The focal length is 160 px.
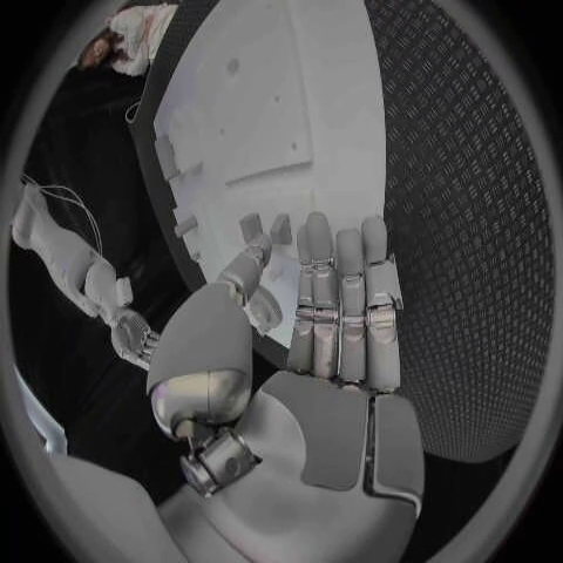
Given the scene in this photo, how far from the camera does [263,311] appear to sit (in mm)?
224

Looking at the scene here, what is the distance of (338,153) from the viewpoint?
3.54 inches

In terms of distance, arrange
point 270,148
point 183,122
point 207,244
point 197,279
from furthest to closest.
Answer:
point 197,279
point 207,244
point 183,122
point 270,148

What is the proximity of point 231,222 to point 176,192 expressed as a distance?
0.628 feet

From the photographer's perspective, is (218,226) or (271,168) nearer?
(271,168)

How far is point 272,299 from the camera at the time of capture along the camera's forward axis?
0.712 feet

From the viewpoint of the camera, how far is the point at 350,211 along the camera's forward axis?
10.6 centimetres

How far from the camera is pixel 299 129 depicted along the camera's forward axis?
0.089 meters

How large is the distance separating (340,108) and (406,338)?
0.164 m

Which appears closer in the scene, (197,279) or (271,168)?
(271,168)

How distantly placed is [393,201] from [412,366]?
0.143m

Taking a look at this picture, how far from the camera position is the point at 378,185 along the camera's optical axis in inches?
3.39

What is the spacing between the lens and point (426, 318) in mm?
104

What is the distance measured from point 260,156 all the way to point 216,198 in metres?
0.103

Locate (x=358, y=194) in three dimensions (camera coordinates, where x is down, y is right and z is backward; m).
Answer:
(-0.048, 0.050, -0.096)

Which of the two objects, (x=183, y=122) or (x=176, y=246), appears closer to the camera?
(x=183, y=122)

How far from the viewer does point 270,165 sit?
0.115 meters

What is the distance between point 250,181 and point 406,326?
0.617 ft

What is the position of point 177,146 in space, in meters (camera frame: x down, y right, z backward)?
(-0.162, -0.160, -0.171)

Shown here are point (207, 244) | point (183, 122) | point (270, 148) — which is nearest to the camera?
point (270, 148)

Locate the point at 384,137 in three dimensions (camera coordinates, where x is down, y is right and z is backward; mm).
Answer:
(-70, 60, -70)

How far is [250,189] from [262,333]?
0.185m

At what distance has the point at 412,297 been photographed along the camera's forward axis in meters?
0.107
